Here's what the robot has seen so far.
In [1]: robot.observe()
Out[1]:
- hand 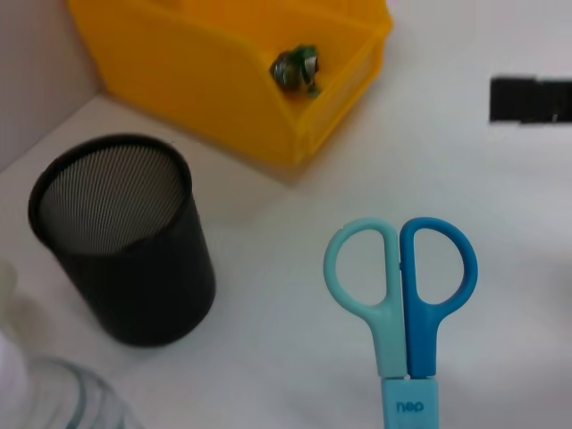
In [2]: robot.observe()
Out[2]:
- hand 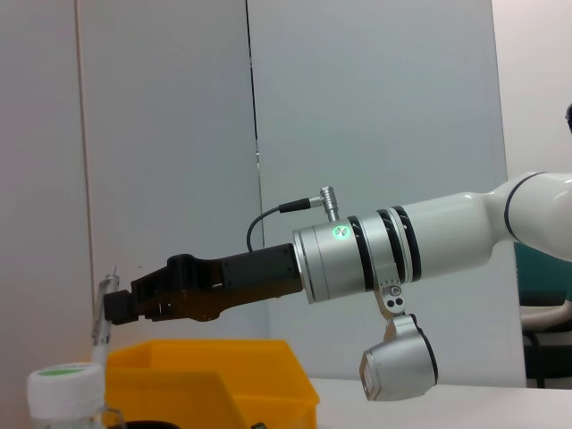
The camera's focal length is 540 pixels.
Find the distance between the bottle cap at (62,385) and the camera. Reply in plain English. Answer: That's 23.0 cm.
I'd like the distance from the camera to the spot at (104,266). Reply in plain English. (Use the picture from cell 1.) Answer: 26.3 cm from the camera.
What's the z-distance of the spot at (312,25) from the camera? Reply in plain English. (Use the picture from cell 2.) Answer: Roughly 91.7 cm.
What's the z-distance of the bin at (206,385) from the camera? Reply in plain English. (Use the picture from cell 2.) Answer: It's about 47.5 cm away.
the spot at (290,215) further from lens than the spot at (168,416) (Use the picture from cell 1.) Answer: Yes
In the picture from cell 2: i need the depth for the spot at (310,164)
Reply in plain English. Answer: About 92.0 cm.
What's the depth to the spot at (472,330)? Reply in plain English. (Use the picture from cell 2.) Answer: I'd estimate 82.4 cm.
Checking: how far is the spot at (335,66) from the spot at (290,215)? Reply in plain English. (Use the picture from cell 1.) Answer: Around 14.5 cm, point to point.
